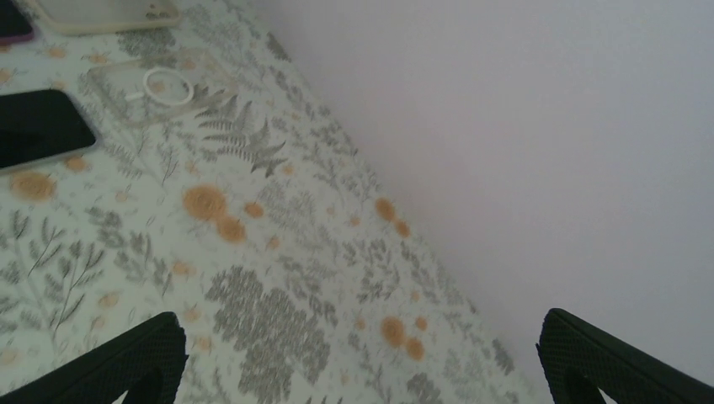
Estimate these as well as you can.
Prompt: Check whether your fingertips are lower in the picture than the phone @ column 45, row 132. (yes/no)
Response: Yes

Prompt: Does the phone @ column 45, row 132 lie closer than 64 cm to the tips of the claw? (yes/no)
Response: Yes

